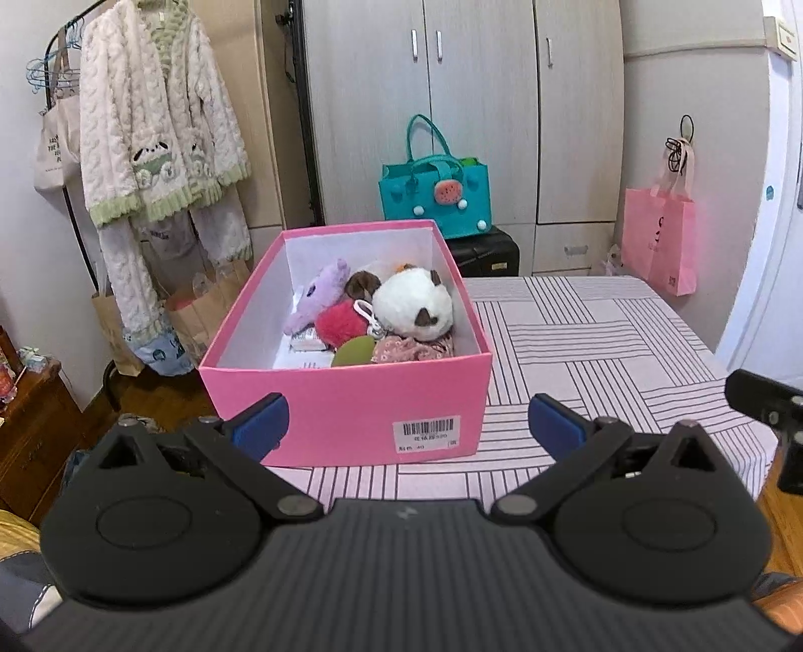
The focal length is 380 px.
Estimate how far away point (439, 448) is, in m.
0.280
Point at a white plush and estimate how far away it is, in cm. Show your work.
Location: (411, 304)
Endpoints: (393, 276), (435, 339)
Size in the image = sqrt((435 - 393)**2 + (339 - 276)**2) = 76 px
Actual size ~ 7.8 cm
Distance from the camera = focal length * actual size / size in the image = 380 * 7.8 / 76 = 39.0 cm
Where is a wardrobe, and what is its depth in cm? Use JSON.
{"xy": [520, 82], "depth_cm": 97.1}
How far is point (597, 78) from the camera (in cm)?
95.7
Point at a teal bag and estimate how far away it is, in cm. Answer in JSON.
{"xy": [441, 188], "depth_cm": 93.1}
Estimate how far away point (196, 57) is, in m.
0.782
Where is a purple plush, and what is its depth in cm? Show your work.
Location: (324, 291)
Endpoints: (284, 333), (348, 266)
Size in the image = sqrt((348 - 284)**2 + (333 - 266)**2) = 93 px
Actual size ~ 10.5 cm
Distance from the camera = focal length * actual size / size in the image = 380 * 10.5 / 93 = 42.9 cm
